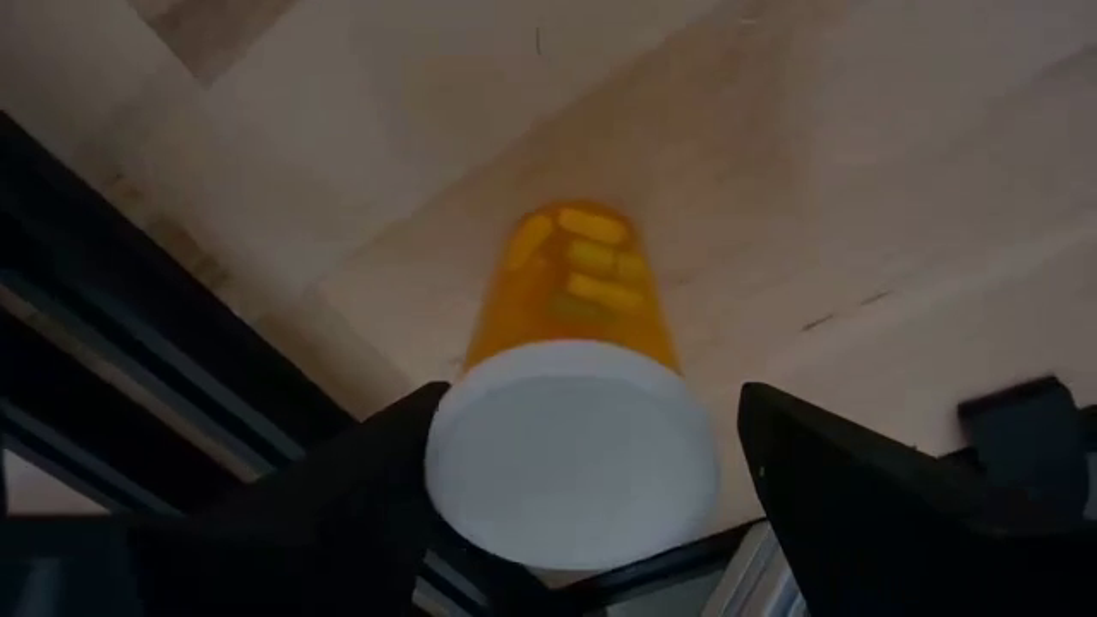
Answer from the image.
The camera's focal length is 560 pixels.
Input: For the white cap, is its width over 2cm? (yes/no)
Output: yes
